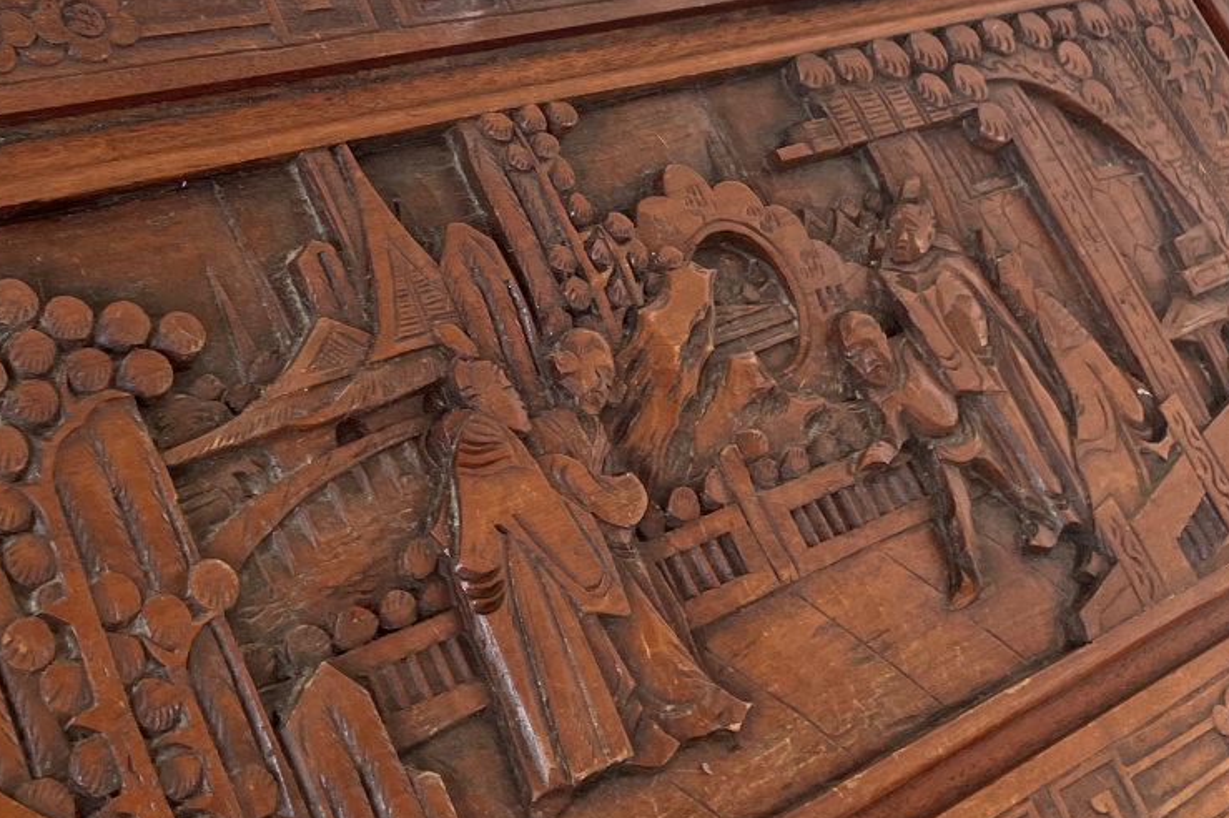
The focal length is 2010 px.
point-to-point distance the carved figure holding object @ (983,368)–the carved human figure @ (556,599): 22 centimetres
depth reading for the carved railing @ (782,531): 65 centimetres
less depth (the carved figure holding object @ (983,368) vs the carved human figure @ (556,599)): the carved human figure
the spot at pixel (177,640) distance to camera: 53 centimetres
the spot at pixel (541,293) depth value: 63 centimetres
